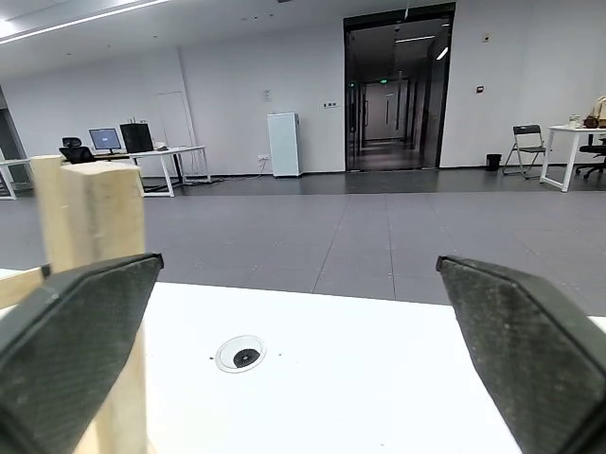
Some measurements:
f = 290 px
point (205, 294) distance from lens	46.4 cm
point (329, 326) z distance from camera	36.7 cm
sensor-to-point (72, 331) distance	6.0 cm
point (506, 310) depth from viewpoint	6.6 cm
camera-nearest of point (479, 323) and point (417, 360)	Point (479, 323)
